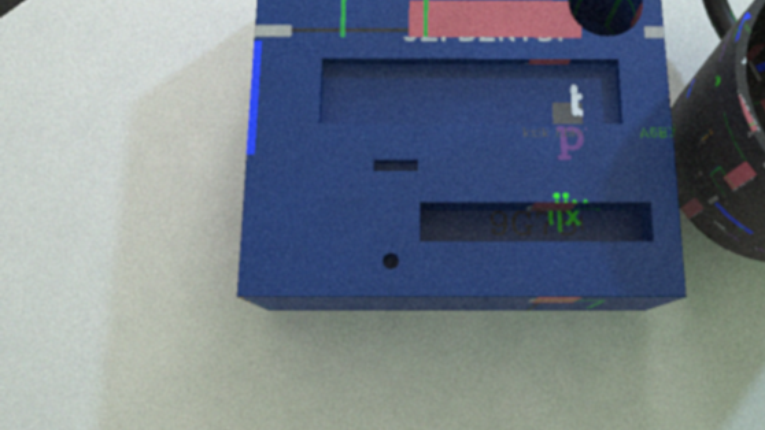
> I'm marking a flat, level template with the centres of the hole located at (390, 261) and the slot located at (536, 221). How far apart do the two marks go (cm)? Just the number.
5.3
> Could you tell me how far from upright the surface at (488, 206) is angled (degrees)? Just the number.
4
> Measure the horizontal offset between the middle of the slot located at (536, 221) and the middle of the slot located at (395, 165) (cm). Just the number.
5.3
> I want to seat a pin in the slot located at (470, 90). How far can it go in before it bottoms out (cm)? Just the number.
0.6
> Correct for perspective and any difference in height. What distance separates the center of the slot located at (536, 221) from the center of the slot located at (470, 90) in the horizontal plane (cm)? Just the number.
5.4
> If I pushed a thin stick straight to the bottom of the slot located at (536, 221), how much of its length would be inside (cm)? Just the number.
1.6
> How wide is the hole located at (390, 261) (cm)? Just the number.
0.6
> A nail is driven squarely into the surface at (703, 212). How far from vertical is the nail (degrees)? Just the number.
88
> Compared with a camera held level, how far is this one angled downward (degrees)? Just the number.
78
